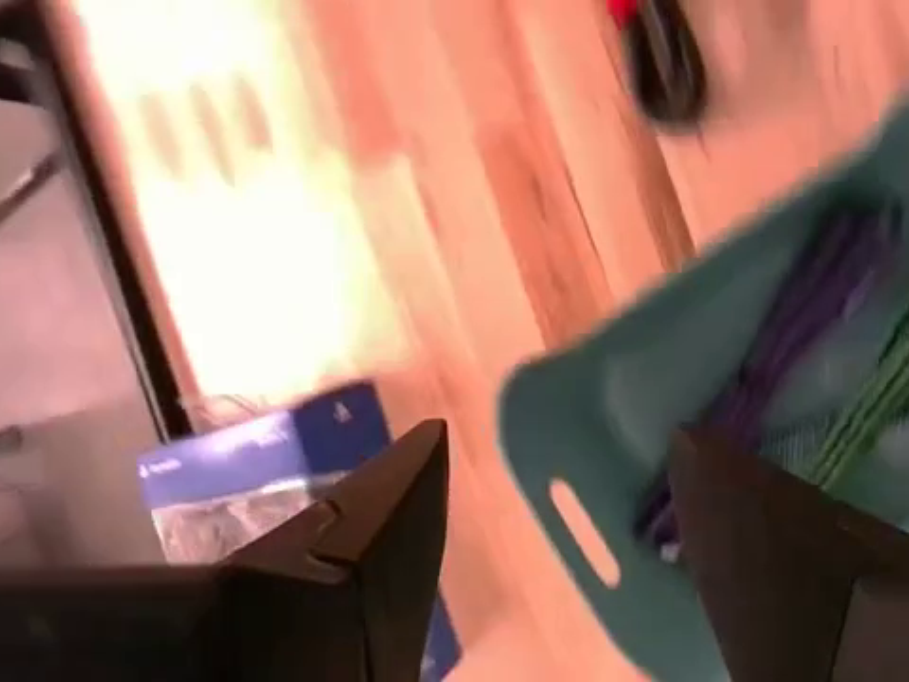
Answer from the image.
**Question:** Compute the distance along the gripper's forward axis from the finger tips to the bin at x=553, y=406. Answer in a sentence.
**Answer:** Measured along the approach axis, the fingertips are short of the bin at x=553, y=406 by 17.2 cm.

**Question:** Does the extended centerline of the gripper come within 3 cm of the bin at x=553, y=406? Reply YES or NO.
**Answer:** NO

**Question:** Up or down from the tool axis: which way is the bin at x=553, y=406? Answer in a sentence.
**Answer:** For pointing at the bin at x=553, y=406, the required vertical shift in gripper coordinates is down.

